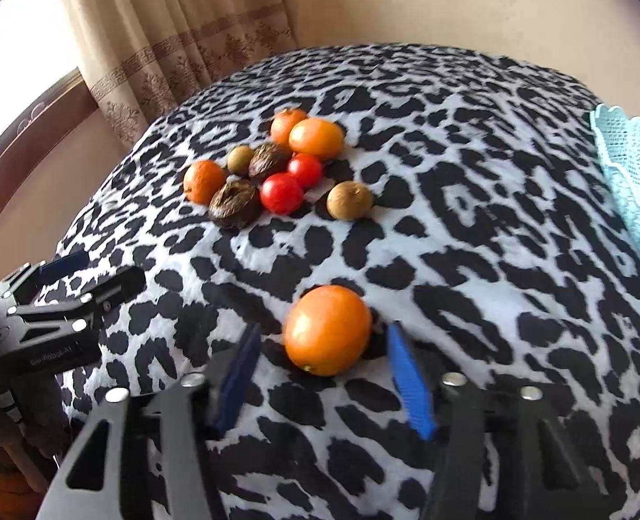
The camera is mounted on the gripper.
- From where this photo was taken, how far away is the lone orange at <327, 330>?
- 10.8 centimeters.
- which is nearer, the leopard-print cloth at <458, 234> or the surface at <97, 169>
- The leopard-print cloth at <458, 234>.
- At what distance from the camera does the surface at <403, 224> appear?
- 16.5 centimeters.
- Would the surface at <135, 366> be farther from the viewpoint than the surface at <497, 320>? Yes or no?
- Yes.
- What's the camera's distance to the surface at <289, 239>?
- 17.8 centimeters.
